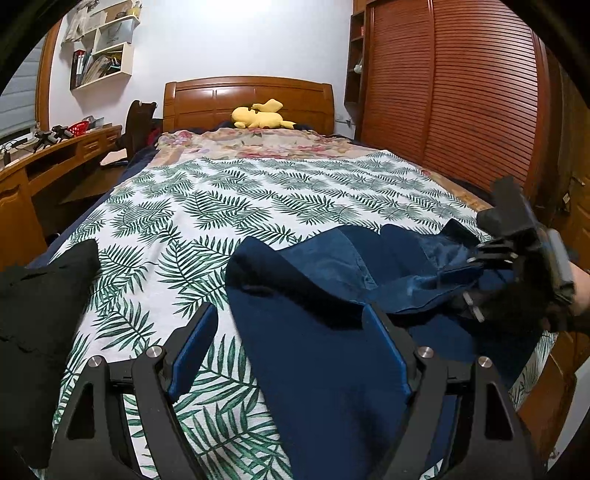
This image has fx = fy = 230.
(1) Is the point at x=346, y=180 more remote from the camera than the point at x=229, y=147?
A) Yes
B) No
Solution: B) No
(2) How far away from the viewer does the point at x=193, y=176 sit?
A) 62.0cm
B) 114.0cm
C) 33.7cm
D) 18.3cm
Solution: A) 62.0cm
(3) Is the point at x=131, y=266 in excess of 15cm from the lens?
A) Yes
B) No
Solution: A) Yes
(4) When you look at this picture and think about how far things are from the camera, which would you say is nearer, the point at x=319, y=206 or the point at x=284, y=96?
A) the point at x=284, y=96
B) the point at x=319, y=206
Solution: B) the point at x=319, y=206
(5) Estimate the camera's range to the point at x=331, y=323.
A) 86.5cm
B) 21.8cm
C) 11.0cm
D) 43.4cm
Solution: B) 21.8cm
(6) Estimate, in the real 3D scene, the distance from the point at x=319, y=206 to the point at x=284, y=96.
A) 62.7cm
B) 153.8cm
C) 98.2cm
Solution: B) 153.8cm
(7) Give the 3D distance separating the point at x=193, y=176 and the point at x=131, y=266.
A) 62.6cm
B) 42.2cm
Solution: B) 42.2cm
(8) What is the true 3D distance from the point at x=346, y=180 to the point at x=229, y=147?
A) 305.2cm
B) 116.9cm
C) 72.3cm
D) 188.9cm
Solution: C) 72.3cm
